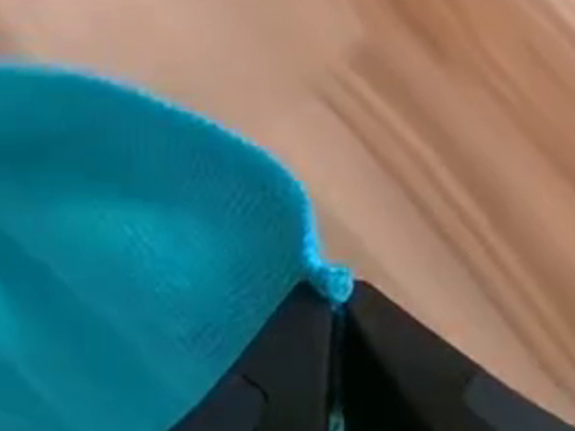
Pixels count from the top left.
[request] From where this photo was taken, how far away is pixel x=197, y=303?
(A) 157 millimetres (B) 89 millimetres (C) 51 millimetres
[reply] A
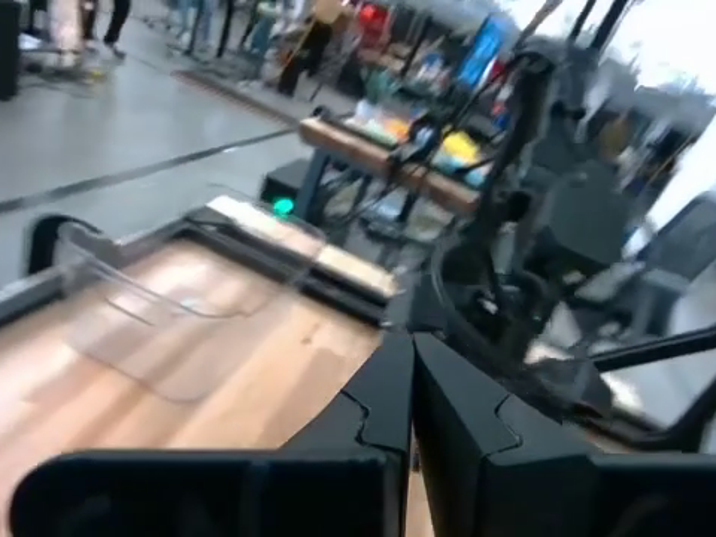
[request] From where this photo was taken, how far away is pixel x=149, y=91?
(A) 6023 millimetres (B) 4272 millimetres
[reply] B
